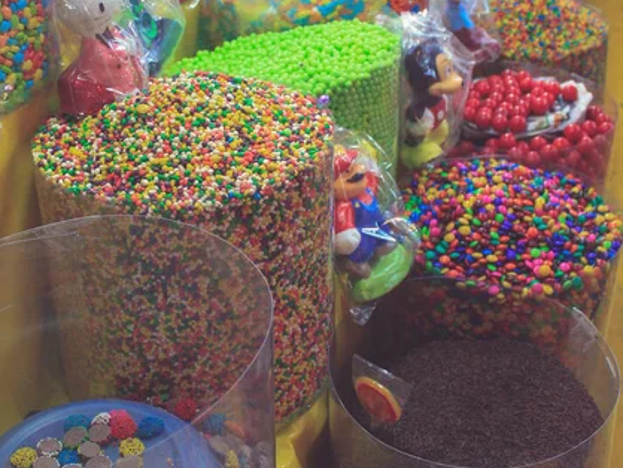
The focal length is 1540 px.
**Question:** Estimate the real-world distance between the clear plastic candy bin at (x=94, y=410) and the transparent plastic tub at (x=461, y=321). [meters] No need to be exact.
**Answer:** Around 0.6 m

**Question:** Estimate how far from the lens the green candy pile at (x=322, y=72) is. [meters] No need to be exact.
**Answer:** Around 1.7 m

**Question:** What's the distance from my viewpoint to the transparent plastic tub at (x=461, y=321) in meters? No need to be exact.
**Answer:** Around 1.7 m

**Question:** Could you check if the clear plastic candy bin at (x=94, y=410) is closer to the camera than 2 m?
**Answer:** Yes

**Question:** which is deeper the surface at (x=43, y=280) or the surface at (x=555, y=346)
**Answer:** The surface at (x=555, y=346)

